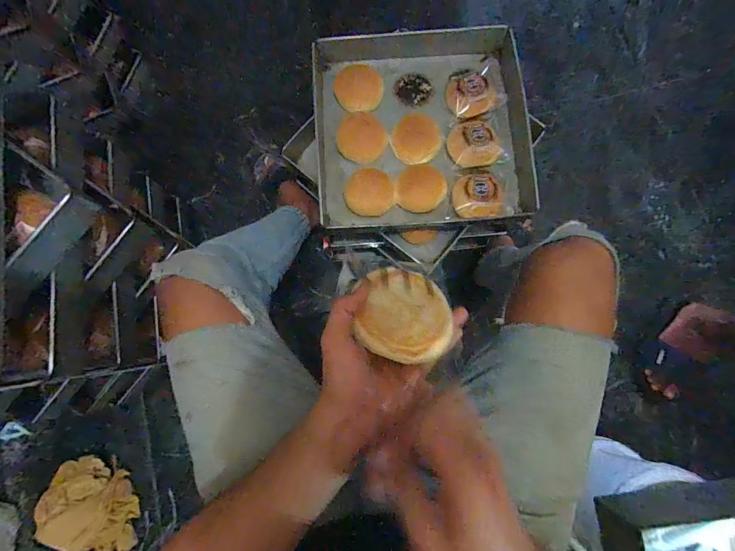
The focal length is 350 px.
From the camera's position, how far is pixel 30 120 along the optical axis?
0.443 metres

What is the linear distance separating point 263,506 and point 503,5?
3.042 ft

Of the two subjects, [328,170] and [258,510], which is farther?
[328,170]

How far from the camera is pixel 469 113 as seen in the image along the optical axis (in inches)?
28.25

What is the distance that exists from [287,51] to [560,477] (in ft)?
2.744

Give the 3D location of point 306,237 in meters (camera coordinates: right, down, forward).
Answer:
(-0.143, -0.088, 0.809)

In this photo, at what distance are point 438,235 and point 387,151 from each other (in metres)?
0.204

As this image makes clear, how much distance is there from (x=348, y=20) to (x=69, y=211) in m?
0.636

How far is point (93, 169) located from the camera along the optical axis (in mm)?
544

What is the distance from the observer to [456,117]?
725mm

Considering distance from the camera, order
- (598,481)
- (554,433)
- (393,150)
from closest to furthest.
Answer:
(554,433), (598,481), (393,150)

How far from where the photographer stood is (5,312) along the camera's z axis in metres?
0.390

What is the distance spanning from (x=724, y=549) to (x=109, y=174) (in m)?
1.080

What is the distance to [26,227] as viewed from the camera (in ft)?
1.332

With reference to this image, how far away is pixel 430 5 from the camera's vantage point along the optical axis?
2.393 feet

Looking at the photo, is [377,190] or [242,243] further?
[377,190]

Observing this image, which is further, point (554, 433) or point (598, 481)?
point (598, 481)

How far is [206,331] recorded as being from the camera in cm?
44.9

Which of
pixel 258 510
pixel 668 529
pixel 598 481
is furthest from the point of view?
pixel 598 481

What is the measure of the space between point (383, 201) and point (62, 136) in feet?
1.666

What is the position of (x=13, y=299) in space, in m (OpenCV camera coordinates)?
(-0.401, 0.027, 0.394)

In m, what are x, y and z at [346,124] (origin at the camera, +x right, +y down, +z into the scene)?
(-0.045, -0.319, 0.732)

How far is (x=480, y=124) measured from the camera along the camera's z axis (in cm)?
71.0
